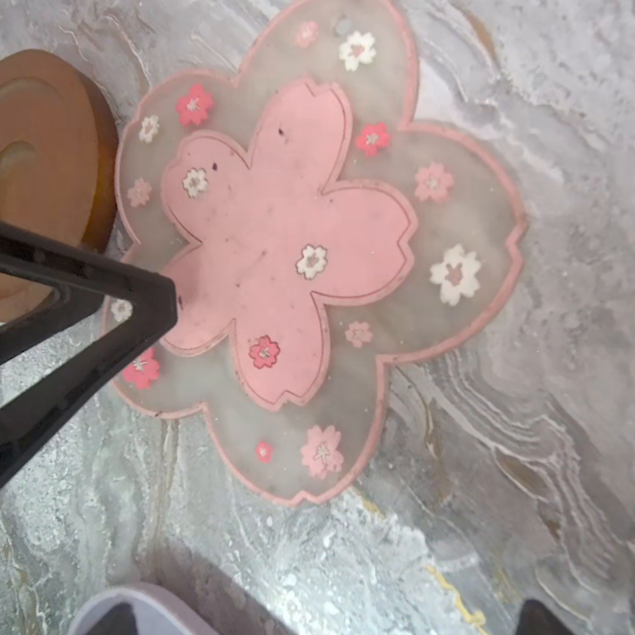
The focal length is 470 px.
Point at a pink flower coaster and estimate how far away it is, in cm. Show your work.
Location: (330, 221)
Opposite edges: (144, 411), (416, 92)
Apparent size = √((416 − 144)² + (411 − 92)²) = 419 px
Real size ≈ 13.8 cm
Depth = focal length × real size / apparent size = 470 × 13.8 / 419 = 15.5 cm
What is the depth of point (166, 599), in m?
0.16
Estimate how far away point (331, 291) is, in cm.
15.0
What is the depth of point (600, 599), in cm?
11.7
